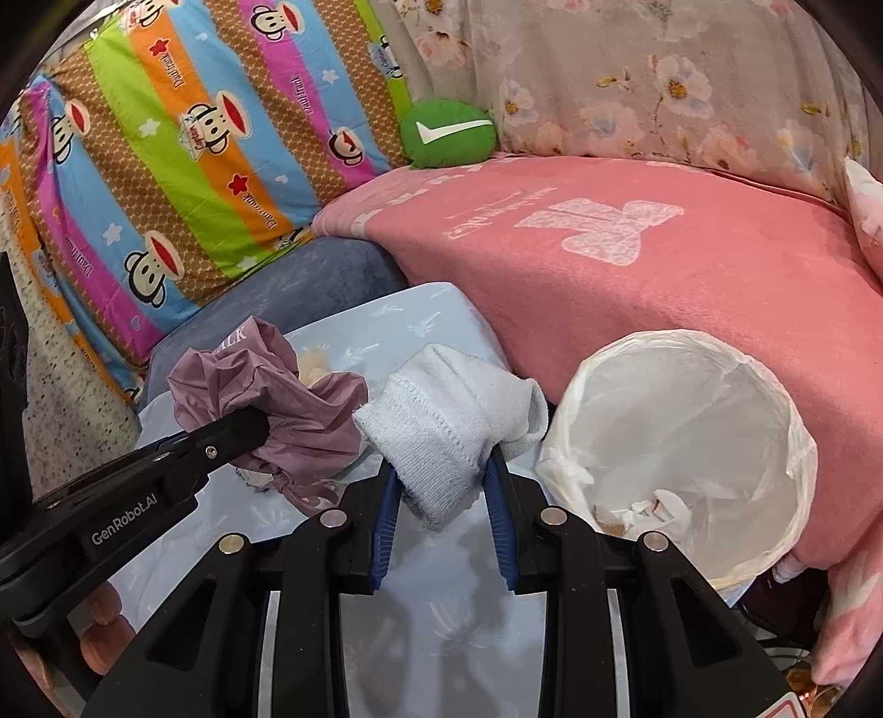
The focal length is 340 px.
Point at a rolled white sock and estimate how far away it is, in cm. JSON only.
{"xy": [442, 431], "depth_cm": 10.2}
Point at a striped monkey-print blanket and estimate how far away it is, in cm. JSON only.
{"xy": [193, 138], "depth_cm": 58.9}
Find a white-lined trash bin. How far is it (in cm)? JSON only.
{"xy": [685, 442], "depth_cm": 33.8}
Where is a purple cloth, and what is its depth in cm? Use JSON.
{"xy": [276, 398], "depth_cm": 13.0}
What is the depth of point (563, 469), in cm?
22.4
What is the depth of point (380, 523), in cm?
7.8
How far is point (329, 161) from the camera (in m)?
0.930
